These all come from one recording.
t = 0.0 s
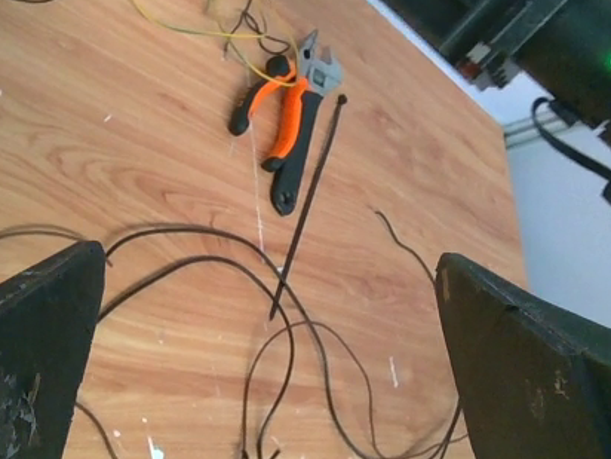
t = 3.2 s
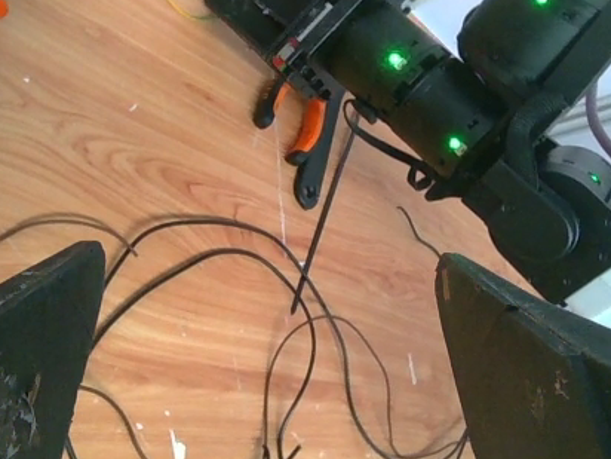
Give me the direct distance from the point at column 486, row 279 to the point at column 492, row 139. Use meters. 0.211
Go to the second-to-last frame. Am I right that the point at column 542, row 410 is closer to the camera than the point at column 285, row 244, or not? Yes
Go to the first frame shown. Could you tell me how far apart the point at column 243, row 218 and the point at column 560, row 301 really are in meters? 0.636
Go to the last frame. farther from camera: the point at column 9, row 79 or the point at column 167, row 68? point at column 167, row 68
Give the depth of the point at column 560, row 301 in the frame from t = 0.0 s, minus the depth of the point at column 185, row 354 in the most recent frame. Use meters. 0.552
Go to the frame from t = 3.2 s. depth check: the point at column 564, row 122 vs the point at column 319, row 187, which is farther point at column 564, row 122
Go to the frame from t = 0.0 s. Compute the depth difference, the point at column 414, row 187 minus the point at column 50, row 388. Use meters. 0.517
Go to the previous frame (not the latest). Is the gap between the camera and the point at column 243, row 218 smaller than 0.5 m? Yes
